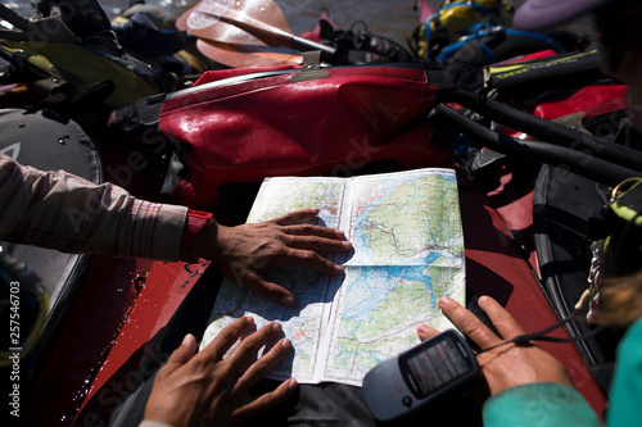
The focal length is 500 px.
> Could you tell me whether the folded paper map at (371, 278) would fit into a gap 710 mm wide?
Yes.
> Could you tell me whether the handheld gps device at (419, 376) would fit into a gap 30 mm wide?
No.
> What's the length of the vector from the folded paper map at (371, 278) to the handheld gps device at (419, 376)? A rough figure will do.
14 cm.
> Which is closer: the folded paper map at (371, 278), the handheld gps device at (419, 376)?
The handheld gps device.
